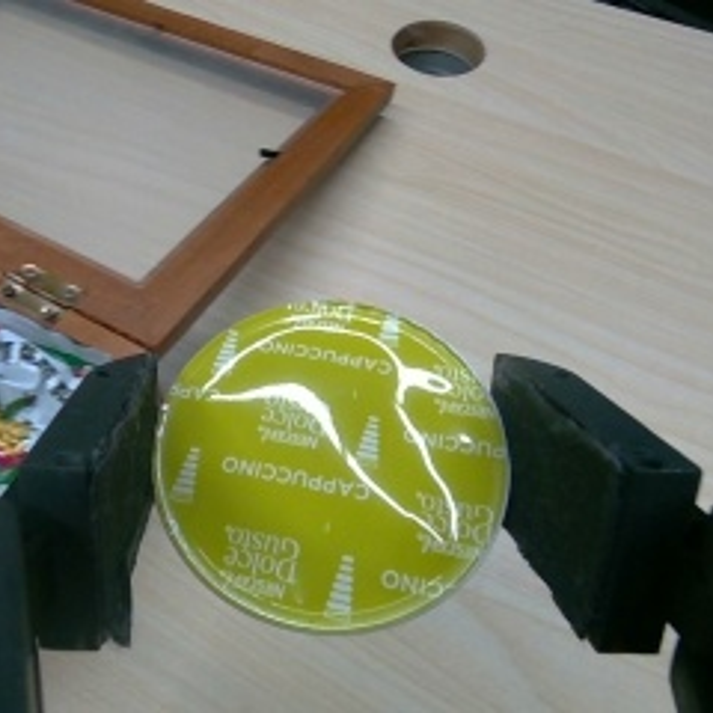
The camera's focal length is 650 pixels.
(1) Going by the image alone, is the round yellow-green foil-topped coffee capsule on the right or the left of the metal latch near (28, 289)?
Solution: right
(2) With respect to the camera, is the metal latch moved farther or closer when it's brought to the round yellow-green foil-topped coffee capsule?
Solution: closer
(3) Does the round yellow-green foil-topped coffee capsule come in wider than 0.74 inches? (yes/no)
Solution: yes
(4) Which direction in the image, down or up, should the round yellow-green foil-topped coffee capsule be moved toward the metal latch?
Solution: up
